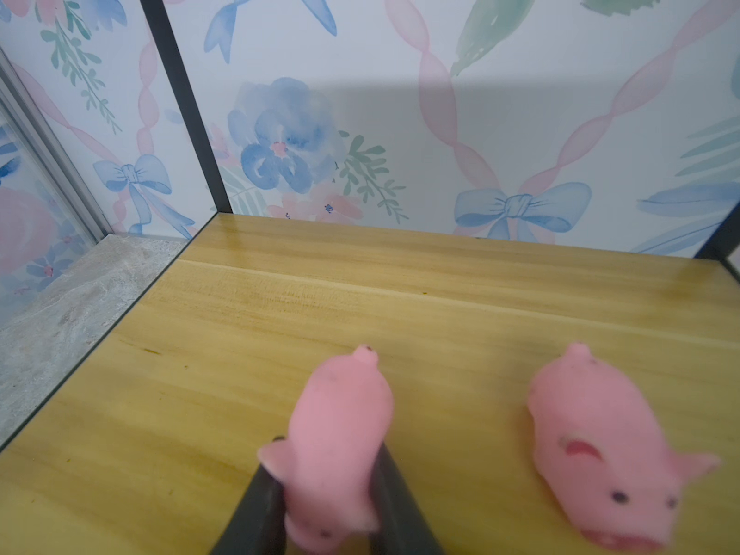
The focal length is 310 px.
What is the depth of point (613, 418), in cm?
8.4
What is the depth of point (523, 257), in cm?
16.9
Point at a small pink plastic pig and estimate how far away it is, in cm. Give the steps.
Location: (614, 472)
Edges: (561, 505), (649, 406)
Size in the image = √((649 - 561)² + (505 - 406)²) = 132 px
Real size ≈ 3.5 cm
Depth = focal length × real size / size in the image = 310 × 3.5 / 132 = 8.2 cm
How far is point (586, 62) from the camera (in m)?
0.285
